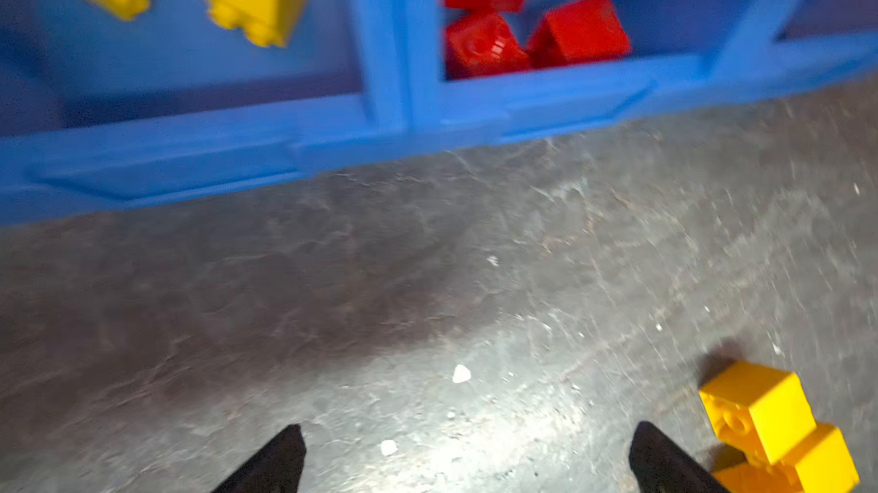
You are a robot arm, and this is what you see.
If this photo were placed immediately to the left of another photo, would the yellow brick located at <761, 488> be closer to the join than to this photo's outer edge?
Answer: yes
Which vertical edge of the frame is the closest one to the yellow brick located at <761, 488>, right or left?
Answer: right
